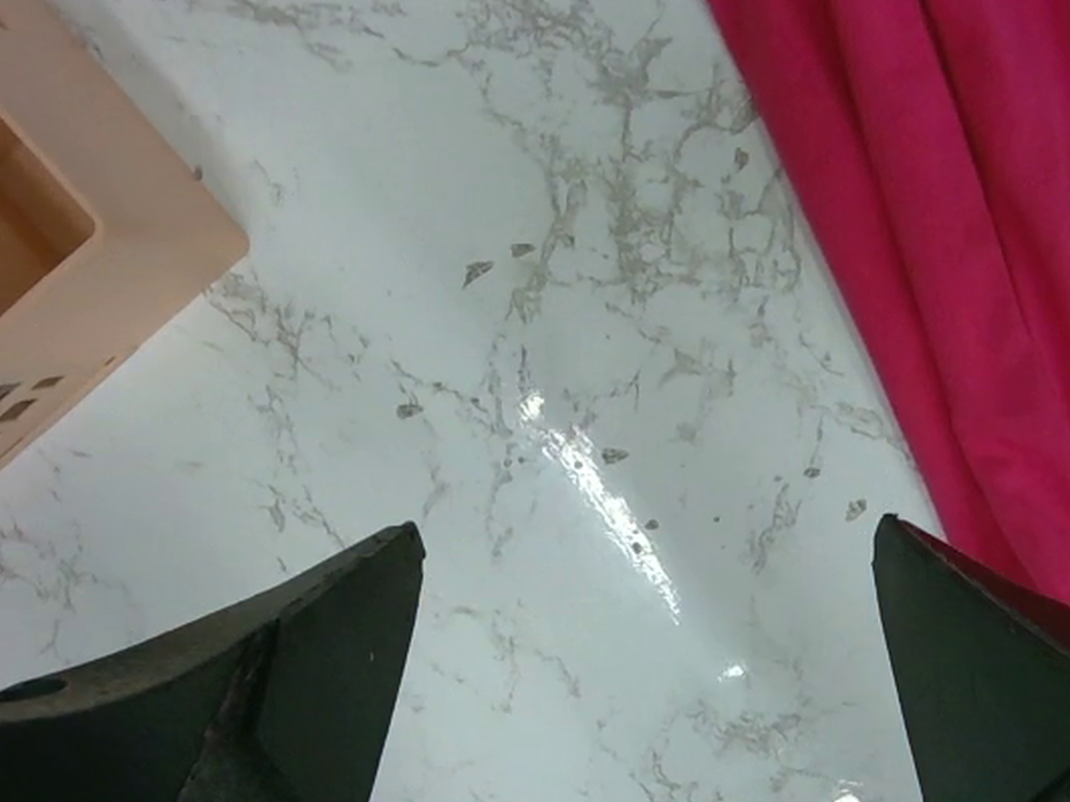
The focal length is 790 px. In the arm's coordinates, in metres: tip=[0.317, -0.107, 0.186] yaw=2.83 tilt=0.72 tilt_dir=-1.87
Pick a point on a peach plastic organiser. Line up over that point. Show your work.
Peach plastic organiser: pixel (109, 234)
Going straight down, the gripper lands at: (652, 418)
Offset right in the picture ≈ -0.154 m
Offset up in the picture ≈ 0.065 m
Picture right, in the arm's axes = (cos(yaw), sin(yaw)) = (cos(2.83), sin(2.83)) = (-0.952, 0.307)
Picture up, in the arm's axes = (-sin(yaw), cos(yaw)) = (-0.307, -0.952)
Move = offset right · picture right + offset up · picture up = -0.154 · (-0.952, 0.307) + 0.065 · (-0.307, -0.952) = (0.127, -0.109) m
New position = tip + move = (0.317, -0.107) + (0.127, -0.109) = (0.444, -0.216) m
Length of the move = √(0.127² + (-0.109)²) = 0.167 m
Already lined up (within 0.02 m)? 0.167 ≥ 0.02, so no
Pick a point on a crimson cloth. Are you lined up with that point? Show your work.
Crimson cloth: pixel (1032, 144)
Going straight down, the gripper lands at: (652, 418)
Offset right in the picture ≈ 0.141 m
Offset up in the picture ≈ 0.104 m
Picture right, in the arm's axes = (cos(yaw), sin(yaw)) = (cos(2.83), sin(2.83)) = (-0.952, 0.307)
Picture up, in the arm's axes = (-sin(yaw), cos(yaw)) = (-0.307, -0.952)
Move = offset right · picture right + offset up · picture up = 0.141 · (-0.952, 0.307) + 0.104 · (-0.307, -0.952) = (-0.166, -0.056) m
New position = tip + move = (0.317, -0.107) + (-0.166, -0.056) = (0.151, -0.163) m
Length of the move = √((-0.166)² + (-0.056)²) = 0.175 m
Lined up (within 0.02 m)? 0.175 ≥ 0.02, so no
